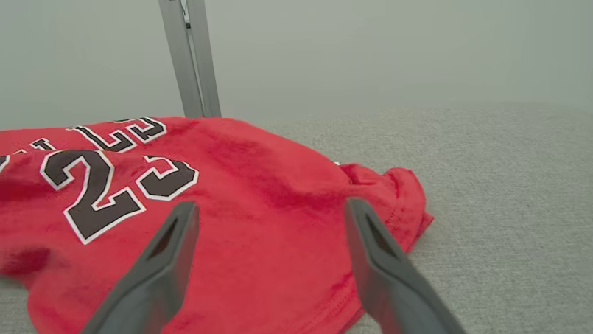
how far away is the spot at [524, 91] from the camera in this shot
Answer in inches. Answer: Estimated at 28.8 in.
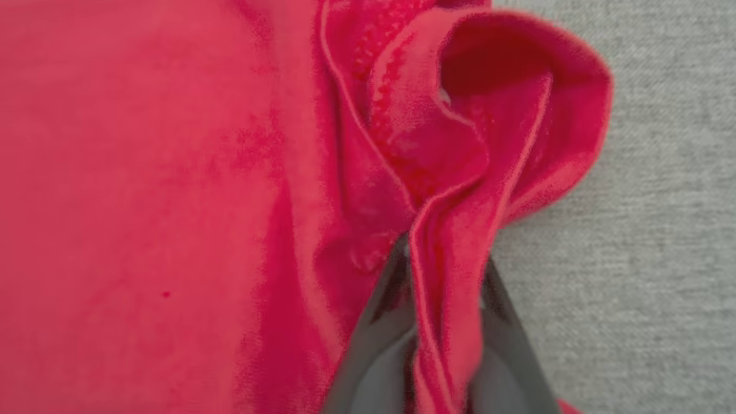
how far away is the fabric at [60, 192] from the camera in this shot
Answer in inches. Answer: Estimated at 4.3 in.
